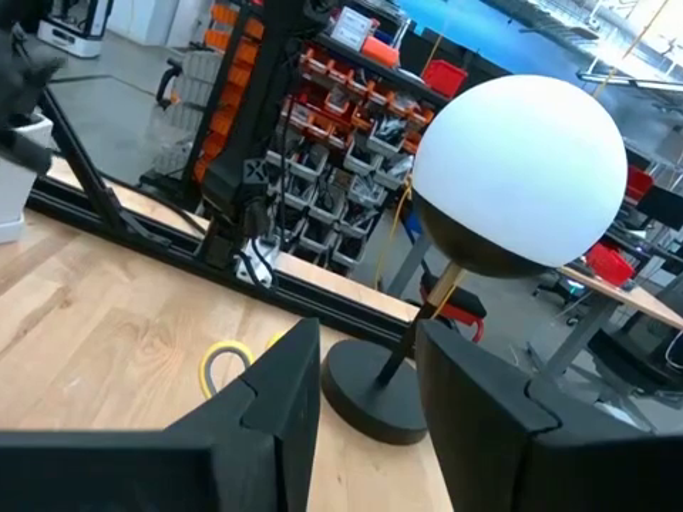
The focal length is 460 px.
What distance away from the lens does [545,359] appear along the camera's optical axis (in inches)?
129.56

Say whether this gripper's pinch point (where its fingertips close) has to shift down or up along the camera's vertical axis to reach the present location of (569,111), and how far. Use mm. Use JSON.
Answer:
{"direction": "up", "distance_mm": 145}

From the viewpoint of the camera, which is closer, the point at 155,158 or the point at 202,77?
the point at 202,77

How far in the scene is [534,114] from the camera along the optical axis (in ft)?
1.34

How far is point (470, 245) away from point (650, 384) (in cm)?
286.1

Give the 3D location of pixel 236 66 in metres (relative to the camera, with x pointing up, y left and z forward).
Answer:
(0.986, 0.544, 2.354)

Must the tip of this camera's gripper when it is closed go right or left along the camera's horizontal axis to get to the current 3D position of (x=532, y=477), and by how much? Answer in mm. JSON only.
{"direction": "right", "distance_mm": 19}

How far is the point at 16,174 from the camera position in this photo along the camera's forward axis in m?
0.47

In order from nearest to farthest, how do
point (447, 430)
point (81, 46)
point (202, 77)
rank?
point (447, 430) < point (202, 77) < point (81, 46)

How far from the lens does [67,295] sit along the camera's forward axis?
477mm

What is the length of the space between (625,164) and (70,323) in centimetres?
54.5

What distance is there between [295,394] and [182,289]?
1.820 feet

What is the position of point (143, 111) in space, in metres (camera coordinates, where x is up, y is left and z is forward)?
(1.280, 1.761, 3.974)

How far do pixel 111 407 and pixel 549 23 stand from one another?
5104 millimetres

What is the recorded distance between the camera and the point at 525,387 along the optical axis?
0.07m

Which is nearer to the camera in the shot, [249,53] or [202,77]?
[249,53]

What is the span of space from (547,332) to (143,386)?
3.85m

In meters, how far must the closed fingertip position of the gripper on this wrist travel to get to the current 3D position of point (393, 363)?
0.46

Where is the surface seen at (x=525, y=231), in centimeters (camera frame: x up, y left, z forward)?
(2.2, -16.1, 40.9)

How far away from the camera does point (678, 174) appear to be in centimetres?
489.8

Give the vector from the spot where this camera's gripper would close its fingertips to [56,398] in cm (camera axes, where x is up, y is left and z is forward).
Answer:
(-10.0, 24.3, 25.8)

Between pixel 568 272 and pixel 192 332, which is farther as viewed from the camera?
pixel 568 272

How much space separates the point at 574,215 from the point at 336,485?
0.33m

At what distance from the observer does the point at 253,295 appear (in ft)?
2.12

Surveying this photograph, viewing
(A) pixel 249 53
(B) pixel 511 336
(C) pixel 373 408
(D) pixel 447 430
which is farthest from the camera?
(B) pixel 511 336

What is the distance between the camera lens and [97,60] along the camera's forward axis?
4.53 metres

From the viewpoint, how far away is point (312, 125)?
2.15 m
